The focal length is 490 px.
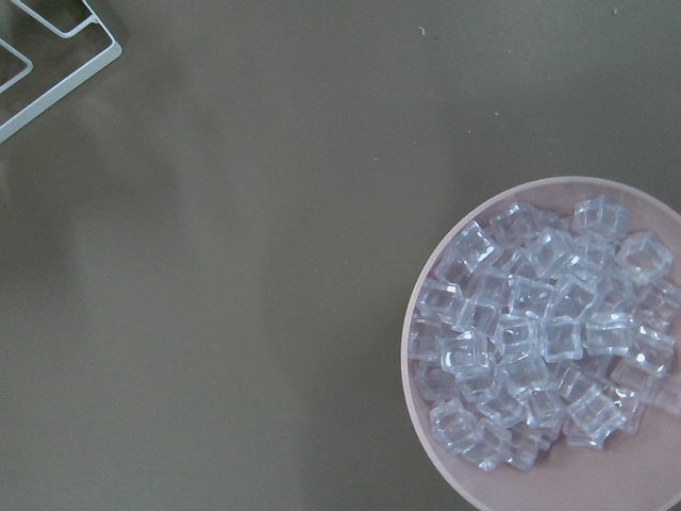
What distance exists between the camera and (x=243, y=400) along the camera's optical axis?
0.360 m

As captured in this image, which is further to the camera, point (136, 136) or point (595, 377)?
point (136, 136)

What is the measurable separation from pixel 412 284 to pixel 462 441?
0.378 feet

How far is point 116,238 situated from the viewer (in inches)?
14.21

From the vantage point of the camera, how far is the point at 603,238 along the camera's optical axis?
1.008 ft

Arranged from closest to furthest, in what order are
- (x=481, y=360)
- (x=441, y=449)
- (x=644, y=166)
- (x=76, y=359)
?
(x=441, y=449)
(x=481, y=360)
(x=76, y=359)
(x=644, y=166)

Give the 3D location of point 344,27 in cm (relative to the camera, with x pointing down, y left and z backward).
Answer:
(-17.6, -0.2, -37.6)

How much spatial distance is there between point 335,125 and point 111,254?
191 mm

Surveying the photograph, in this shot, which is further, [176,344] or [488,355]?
[176,344]

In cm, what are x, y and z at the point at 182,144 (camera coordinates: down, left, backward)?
(-8.4, 11.7, -36.7)

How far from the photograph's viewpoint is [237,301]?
36.3 centimetres

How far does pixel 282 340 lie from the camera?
36.3cm

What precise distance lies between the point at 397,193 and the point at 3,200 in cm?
28.8

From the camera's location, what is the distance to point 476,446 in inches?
12.22

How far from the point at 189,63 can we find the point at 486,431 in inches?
13.08

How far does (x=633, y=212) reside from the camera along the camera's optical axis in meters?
0.299

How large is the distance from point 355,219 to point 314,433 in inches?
6.30

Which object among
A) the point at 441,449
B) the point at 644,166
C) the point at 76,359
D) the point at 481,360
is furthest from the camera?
the point at 644,166

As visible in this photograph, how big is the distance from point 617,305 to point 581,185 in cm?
8.4

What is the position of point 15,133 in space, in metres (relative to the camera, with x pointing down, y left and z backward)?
(-0.092, 0.239, -0.361)

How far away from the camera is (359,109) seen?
0.374 m

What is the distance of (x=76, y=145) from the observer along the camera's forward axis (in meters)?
0.363

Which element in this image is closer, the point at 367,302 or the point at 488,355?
the point at 488,355
